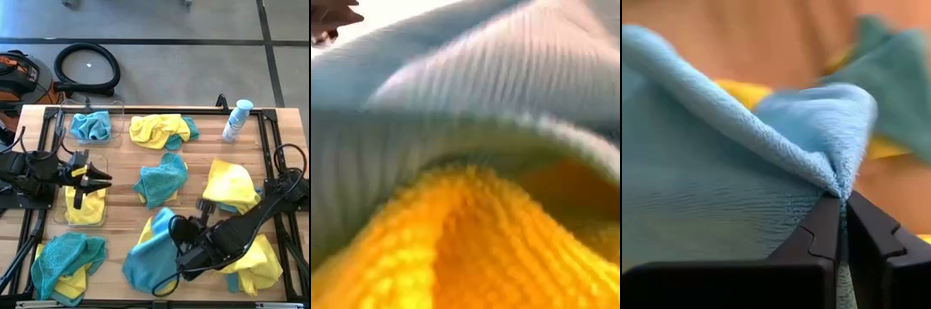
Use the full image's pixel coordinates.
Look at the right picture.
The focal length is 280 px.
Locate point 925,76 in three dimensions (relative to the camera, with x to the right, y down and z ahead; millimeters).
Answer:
(173, -91, 302)

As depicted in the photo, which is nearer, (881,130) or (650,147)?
(650,147)

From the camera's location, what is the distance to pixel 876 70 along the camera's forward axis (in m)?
0.304

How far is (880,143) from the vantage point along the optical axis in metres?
0.320

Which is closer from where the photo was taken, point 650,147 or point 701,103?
point 701,103

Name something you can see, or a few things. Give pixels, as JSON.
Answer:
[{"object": "teal microfiber towel", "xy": [701, 163]}]

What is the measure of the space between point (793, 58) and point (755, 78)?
0.180 ft

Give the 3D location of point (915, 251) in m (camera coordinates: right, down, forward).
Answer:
(0.031, 0.021, 0.058)

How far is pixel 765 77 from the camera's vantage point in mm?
328

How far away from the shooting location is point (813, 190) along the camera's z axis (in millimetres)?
110

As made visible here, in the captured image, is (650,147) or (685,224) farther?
(650,147)

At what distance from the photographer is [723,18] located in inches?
13.00

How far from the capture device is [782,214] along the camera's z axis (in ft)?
0.396

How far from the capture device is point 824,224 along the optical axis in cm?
7.4

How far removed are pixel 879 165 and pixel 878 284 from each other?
11.64 inches

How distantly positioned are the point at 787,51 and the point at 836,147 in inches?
10.20

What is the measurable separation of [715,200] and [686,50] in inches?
9.02

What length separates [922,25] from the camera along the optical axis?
38.1 cm
